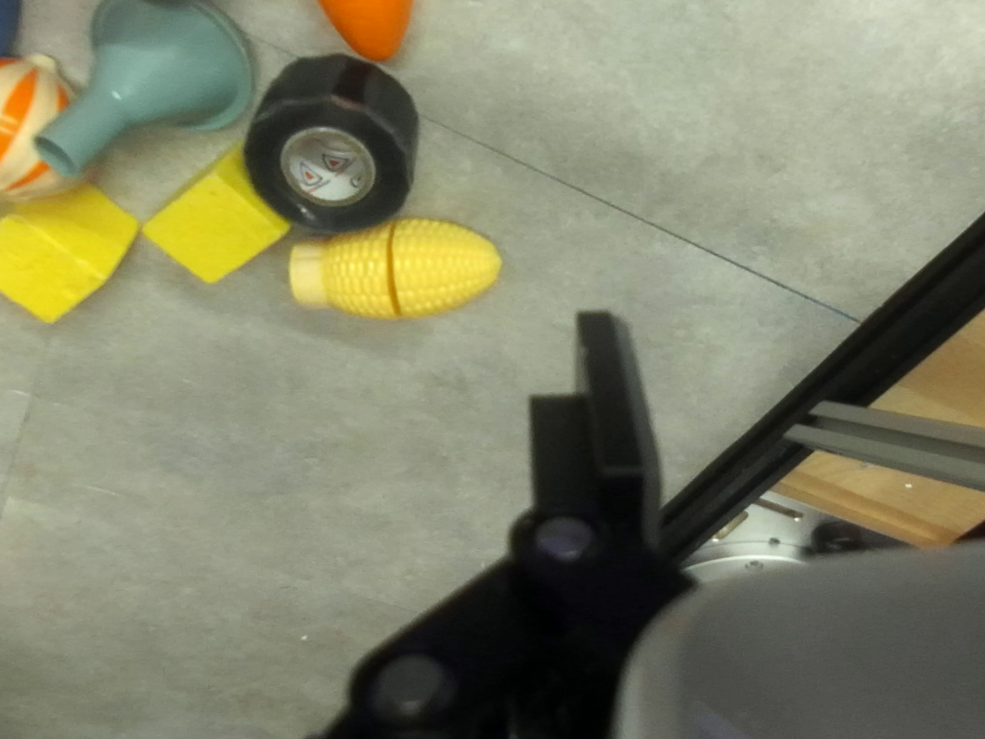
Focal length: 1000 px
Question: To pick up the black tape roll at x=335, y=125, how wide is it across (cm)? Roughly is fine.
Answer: around 5 centimetres

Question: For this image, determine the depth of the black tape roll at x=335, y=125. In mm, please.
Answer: around 324 millimetres

